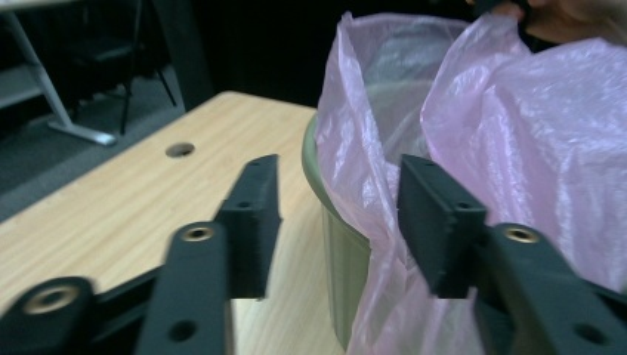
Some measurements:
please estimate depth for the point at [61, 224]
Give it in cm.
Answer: 41.7 centimetres.
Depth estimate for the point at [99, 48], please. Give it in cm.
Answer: 179.4 centimetres.
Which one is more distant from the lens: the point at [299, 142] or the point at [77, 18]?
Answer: The point at [77, 18].
